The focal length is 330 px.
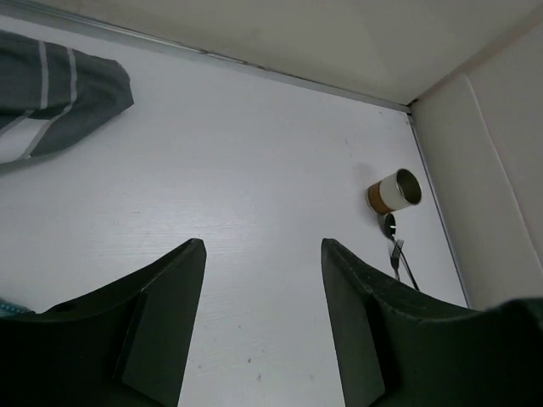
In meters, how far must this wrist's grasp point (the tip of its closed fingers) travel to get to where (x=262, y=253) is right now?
0.369

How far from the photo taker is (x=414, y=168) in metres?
0.830

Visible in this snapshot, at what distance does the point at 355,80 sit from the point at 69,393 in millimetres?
828

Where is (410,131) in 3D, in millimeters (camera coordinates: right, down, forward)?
(362, -205, 878)

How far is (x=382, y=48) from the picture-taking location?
0.698 meters

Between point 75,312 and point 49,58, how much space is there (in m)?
0.466

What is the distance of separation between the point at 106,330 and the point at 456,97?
0.982 meters

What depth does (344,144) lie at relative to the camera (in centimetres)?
70.8

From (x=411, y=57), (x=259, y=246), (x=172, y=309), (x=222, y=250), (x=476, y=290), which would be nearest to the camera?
(x=172, y=309)

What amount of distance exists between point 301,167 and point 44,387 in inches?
22.79

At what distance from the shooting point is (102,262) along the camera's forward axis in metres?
0.394

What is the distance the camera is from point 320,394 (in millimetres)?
494

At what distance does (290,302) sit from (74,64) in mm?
444

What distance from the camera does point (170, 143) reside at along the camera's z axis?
1.609ft

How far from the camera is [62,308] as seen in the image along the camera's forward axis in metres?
0.074

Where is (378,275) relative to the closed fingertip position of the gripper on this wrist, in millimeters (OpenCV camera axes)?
(37, 4, -51)

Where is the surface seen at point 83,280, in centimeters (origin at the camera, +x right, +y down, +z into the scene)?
(-21.9, 8.3, 37.9)

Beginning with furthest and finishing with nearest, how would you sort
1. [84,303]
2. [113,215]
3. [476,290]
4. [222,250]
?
[476,290] → [222,250] → [113,215] → [84,303]

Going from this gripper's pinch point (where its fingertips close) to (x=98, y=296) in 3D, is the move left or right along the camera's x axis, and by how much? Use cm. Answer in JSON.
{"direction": "left", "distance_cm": 3.9}

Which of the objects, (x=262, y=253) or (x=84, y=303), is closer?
(x=84, y=303)

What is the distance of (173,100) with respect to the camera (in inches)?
20.54

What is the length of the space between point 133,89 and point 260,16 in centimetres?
25.0

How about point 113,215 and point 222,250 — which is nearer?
point 113,215

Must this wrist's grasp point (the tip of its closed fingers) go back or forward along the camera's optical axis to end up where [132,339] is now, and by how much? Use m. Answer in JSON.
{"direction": "back", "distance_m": 0.073}

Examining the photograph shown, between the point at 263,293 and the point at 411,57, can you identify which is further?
the point at 411,57

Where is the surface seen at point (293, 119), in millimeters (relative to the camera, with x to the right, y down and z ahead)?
(39, -175, 652)

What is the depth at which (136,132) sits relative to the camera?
0.469 meters
